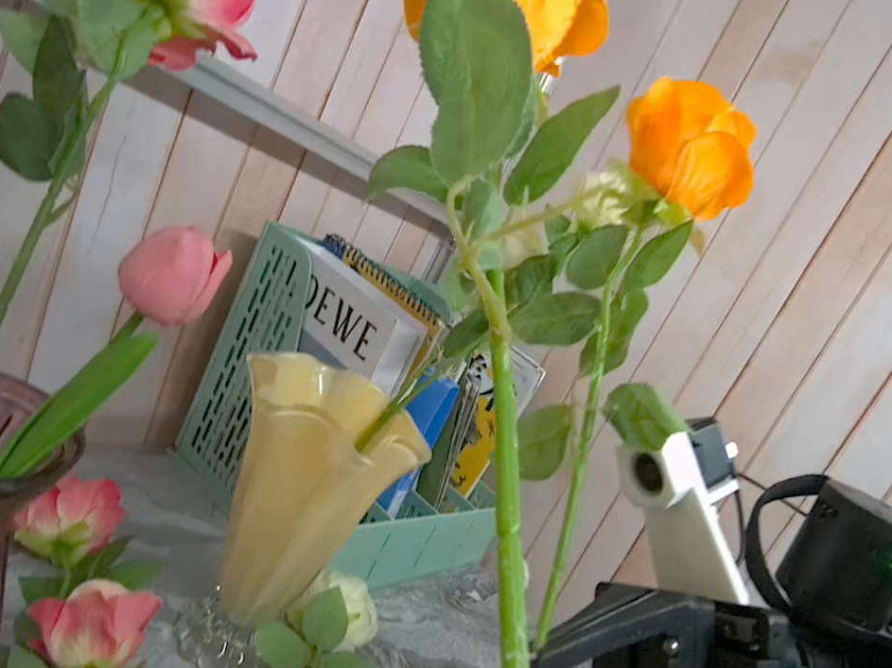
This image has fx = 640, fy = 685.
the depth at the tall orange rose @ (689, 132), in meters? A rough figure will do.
It's about 0.29 meters away.

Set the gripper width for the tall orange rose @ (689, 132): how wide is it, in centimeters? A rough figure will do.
7 centimeters

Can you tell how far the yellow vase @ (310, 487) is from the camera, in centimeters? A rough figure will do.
The yellow vase @ (310, 487) sits about 45 centimeters away.

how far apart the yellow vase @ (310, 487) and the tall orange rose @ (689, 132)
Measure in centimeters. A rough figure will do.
Approximately 32 centimeters.

